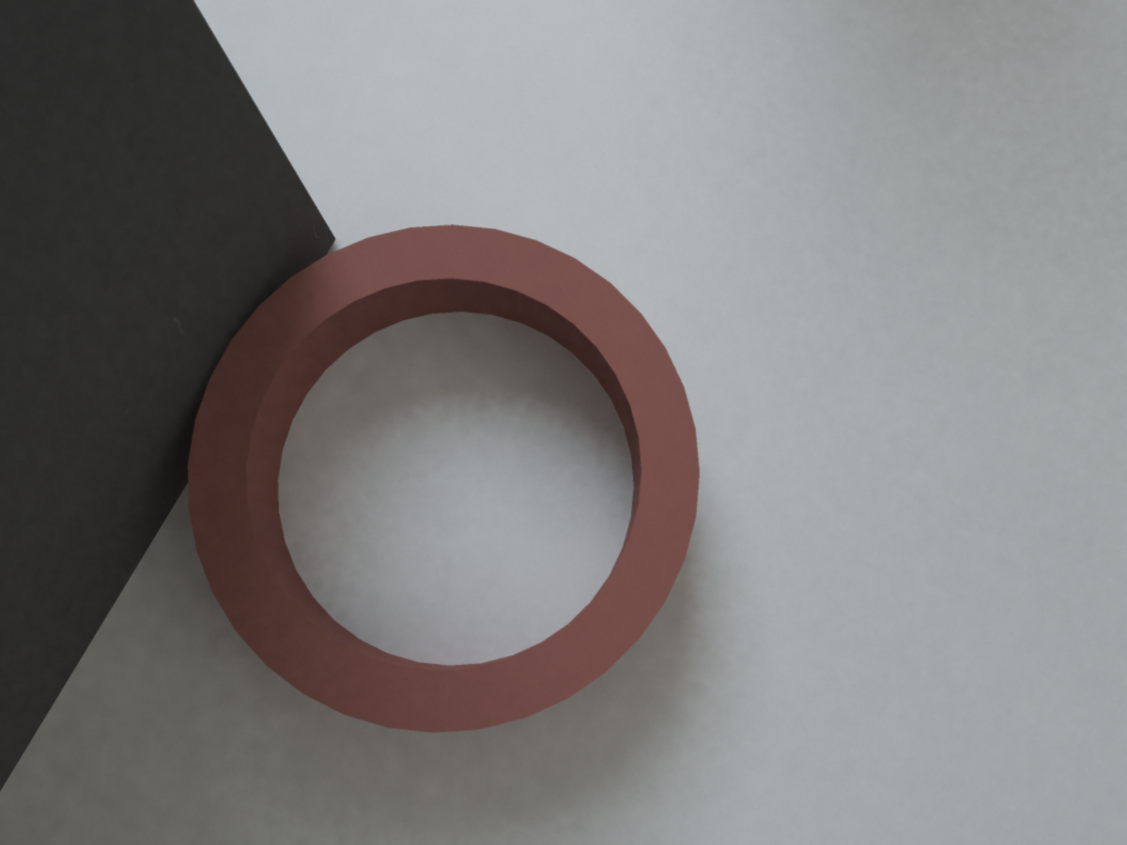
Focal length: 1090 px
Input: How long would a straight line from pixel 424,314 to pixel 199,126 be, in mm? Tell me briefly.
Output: About 79 mm.
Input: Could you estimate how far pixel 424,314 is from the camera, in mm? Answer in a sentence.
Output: It's 239 mm away.
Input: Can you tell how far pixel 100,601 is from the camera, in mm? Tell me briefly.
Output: Roughly 221 mm from the viewpoint.
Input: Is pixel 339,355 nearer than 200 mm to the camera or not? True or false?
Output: False
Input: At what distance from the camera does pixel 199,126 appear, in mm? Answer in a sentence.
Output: It's about 167 mm away.
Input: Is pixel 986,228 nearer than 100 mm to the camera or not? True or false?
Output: False
